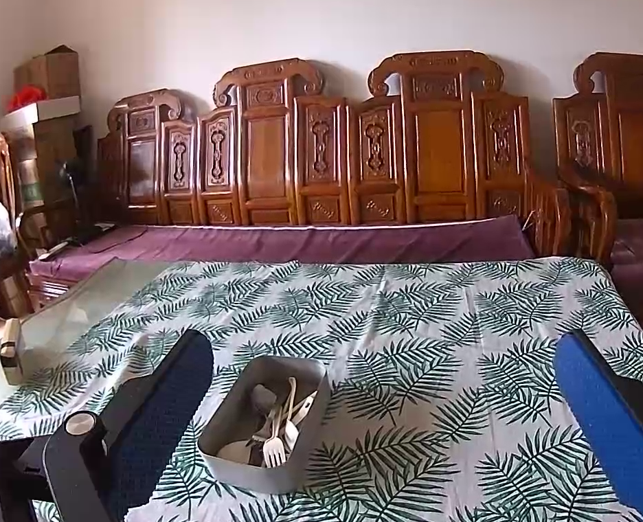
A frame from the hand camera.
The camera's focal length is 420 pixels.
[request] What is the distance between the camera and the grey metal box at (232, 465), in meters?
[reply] approx. 0.44 metres
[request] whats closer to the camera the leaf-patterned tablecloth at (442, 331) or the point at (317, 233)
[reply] the leaf-patterned tablecloth at (442, 331)
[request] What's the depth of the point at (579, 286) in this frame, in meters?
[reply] approx. 0.76 metres
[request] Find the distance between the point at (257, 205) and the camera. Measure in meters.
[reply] approx. 1.78 metres
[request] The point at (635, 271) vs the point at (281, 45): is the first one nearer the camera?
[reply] yes
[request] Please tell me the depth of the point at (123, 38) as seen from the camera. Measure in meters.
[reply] approx. 1.83 metres
